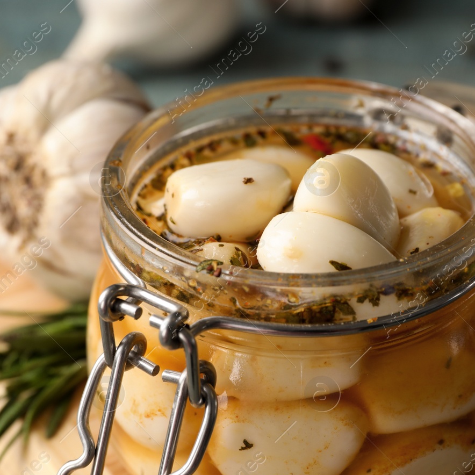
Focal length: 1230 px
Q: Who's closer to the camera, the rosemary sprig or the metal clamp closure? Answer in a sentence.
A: The metal clamp closure is closer to the camera.
